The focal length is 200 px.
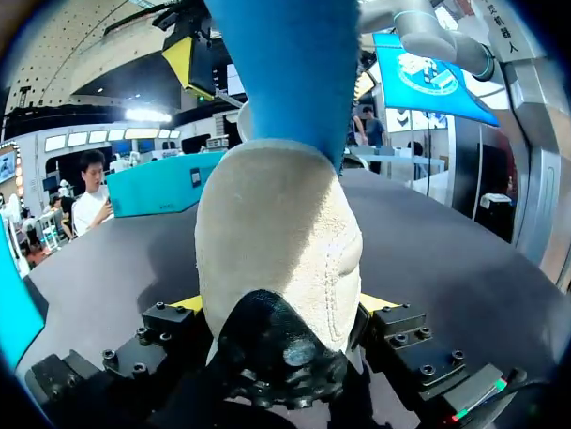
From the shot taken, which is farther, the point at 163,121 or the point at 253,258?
the point at 163,121

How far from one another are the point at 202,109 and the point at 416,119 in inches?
244.62

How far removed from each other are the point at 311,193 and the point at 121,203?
0.632m

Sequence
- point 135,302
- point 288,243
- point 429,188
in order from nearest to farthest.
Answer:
point 288,243 → point 135,302 → point 429,188

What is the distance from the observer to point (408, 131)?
10.935 ft

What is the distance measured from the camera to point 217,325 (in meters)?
0.069

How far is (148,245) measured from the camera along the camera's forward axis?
274mm

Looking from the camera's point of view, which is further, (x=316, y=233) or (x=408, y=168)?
(x=408, y=168)

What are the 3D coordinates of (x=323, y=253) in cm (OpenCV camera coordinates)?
(1.4, 1.4, 6.8)

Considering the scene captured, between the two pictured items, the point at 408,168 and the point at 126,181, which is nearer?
the point at 126,181

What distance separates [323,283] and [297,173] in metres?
0.040

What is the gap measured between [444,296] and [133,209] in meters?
0.676

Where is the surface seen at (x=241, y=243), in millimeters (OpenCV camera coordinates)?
(-15, 10, 67)

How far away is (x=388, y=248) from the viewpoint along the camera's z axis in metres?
0.222

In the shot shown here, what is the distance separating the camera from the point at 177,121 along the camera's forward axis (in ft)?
18.546

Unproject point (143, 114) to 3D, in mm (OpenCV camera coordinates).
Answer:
(-4513, -3213, 4550)

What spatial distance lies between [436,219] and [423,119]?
12.015 ft

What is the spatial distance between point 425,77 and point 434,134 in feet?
7.229

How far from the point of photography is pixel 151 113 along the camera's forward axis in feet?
15.590

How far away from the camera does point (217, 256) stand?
0.228ft

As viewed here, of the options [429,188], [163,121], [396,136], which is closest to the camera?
[429,188]

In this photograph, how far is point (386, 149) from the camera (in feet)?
6.646

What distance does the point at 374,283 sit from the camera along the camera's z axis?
0.165m
